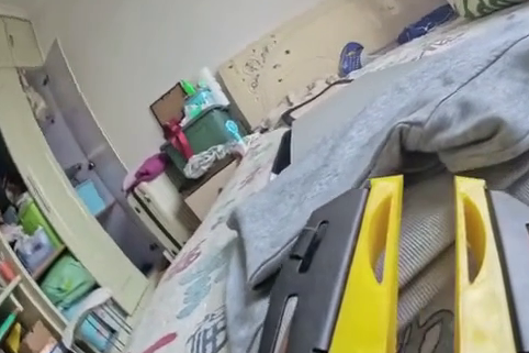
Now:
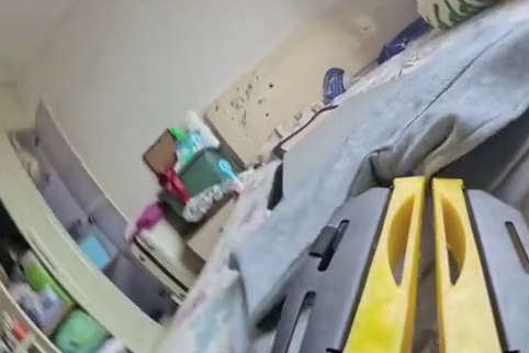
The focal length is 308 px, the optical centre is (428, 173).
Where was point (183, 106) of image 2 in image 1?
[198, 62]
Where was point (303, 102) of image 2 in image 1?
[318, 73]
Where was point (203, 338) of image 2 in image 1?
[194, 295]
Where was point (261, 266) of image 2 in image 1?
[264, 228]
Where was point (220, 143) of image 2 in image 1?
[229, 103]
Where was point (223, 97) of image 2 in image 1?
[238, 57]
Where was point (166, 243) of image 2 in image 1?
[163, 197]
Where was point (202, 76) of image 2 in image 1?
[220, 34]
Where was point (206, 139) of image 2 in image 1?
[216, 97]
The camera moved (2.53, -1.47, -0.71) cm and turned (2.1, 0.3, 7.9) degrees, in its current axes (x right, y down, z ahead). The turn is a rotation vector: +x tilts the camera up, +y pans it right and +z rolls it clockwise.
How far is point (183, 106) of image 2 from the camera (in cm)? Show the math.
Same point in image 1: (198, 62)
Lens distortion: too large to triangulate
Depth by eye ≈ 244.3 cm
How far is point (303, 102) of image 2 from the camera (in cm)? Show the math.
Same point in image 1: (318, 73)
Lens distortion: too large to triangulate
Depth by eye ≈ 287.1 cm
